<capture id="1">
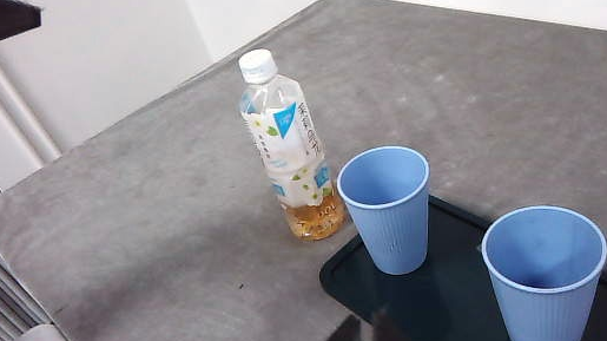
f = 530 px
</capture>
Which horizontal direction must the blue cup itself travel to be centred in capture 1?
left
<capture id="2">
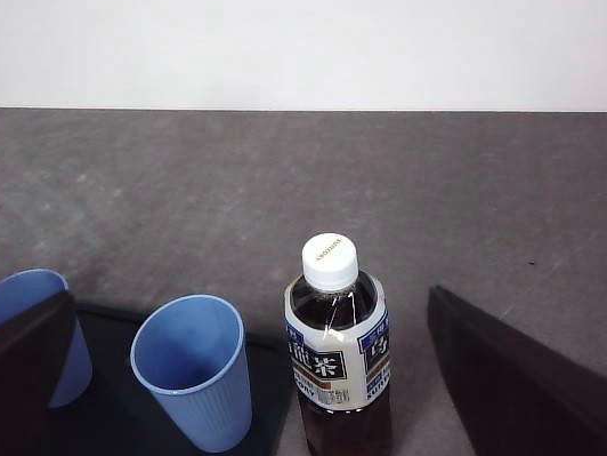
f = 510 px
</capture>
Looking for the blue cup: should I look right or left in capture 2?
left
